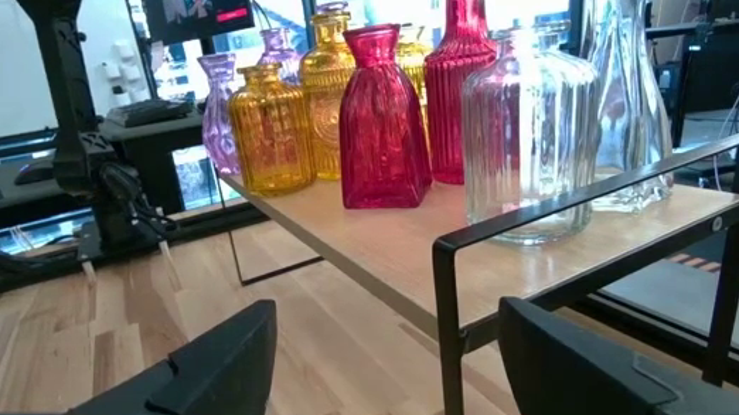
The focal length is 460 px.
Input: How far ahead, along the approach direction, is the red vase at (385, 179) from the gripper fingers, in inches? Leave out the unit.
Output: 7.6
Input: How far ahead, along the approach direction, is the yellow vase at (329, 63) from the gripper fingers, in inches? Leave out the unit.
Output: 11.2
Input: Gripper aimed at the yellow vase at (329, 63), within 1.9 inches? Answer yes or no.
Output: no
